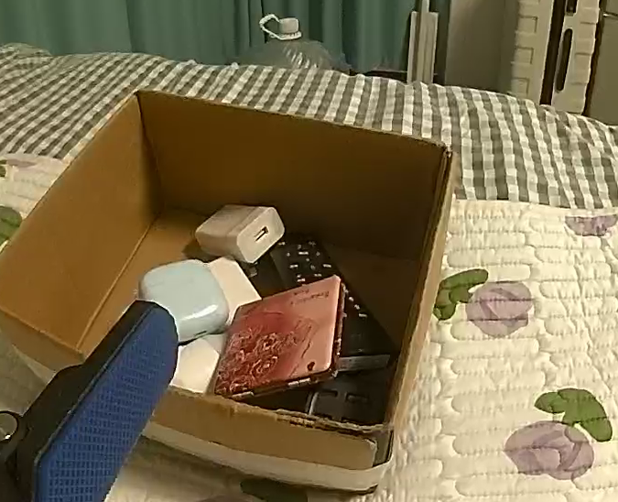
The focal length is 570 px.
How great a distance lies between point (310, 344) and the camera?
276 mm

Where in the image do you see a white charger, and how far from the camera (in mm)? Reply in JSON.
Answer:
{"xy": [239, 233], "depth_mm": 368}

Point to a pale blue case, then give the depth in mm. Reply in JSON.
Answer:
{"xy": [184, 295], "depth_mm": 327}

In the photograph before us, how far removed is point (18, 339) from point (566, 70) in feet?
5.81

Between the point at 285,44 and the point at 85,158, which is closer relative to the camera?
the point at 85,158

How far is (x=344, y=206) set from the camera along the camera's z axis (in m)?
0.38

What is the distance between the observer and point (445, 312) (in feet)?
1.24

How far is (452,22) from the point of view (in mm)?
2052

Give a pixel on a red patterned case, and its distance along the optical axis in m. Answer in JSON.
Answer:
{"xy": [283, 338], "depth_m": 0.291}

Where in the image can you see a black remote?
(324, 263)

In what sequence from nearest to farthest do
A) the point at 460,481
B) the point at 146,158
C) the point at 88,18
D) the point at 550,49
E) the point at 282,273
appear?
the point at 460,481 → the point at 282,273 → the point at 146,158 → the point at 88,18 → the point at 550,49

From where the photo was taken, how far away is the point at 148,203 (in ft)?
1.37

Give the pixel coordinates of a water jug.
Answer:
[283,43]

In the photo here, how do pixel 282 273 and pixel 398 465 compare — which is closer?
pixel 398 465

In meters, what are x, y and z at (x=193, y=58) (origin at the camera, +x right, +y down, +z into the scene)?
(-0.454, -0.703, 2.016)

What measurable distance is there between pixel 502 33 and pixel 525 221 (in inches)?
65.28

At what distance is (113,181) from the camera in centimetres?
36.7

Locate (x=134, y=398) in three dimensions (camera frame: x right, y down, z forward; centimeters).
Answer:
(-3.0, 2.5, 9.0)

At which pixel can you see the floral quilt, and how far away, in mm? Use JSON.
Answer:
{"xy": [553, 446], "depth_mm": 289}

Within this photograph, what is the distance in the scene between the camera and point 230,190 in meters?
0.41

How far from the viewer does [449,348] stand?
358mm

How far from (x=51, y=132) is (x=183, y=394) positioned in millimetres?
390

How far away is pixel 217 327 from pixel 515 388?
0.18m
